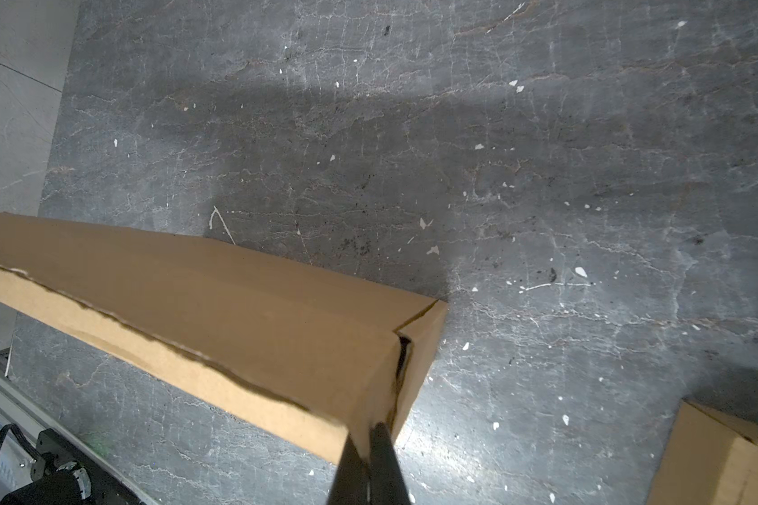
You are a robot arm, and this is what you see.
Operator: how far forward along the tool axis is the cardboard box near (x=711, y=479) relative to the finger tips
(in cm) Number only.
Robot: 3.7
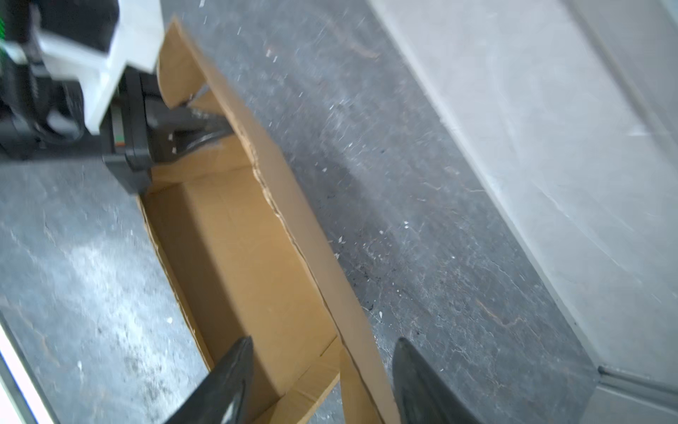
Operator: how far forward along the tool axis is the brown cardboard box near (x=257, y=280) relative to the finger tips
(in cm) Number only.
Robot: 17.6
